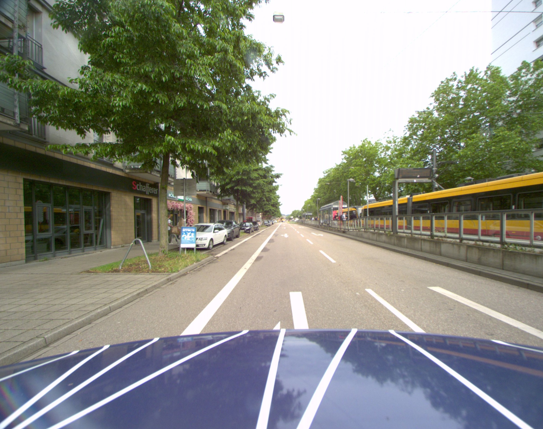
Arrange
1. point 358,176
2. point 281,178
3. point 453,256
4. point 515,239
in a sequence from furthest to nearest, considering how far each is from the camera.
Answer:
point 358,176 → point 281,178 → point 515,239 → point 453,256

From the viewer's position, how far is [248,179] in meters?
21.0

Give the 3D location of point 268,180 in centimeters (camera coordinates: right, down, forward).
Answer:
(-23, -343, 2172)

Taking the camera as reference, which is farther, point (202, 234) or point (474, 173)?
point (474, 173)

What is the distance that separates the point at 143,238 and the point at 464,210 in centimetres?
2394

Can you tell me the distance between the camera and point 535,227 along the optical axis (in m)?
4.17

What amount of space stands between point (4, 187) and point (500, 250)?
14.5 metres

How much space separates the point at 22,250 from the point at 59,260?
1.56 metres

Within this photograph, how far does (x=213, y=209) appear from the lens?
2842 centimetres

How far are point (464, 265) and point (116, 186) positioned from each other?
15.3 meters

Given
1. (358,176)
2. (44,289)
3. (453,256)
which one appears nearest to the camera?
(44,289)

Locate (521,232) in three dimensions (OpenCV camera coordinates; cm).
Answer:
(1173, 85, 918)

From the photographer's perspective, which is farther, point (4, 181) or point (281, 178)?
point (281, 178)

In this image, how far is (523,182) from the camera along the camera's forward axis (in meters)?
9.21

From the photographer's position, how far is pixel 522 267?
4284 millimetres

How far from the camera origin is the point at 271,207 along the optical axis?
49520 mm

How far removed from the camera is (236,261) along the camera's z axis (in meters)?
9.08

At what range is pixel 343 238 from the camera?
54.3 feet

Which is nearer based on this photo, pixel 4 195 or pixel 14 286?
pixel 14 286

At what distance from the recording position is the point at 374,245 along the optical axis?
11096mm

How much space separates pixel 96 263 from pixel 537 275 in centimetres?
1295

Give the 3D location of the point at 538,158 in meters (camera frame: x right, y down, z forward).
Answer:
(36.06, -7.55, 26.70)

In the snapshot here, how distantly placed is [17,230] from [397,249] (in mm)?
14502
